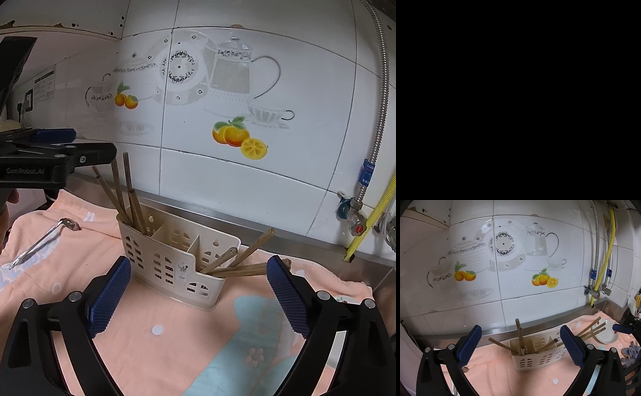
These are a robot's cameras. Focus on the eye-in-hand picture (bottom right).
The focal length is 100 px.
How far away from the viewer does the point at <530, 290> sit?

About 30.6 cm.

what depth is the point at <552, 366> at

Somewhere near 28.4 cm.

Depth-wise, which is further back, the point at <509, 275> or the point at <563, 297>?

The point at <563, 297>.

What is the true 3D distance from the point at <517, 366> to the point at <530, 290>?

Looks like 24.6 cm.

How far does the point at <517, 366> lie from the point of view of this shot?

The camera is 24.9 cm from the point at <517, 366>.

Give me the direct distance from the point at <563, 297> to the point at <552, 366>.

Somewhere around 27.2 cm.

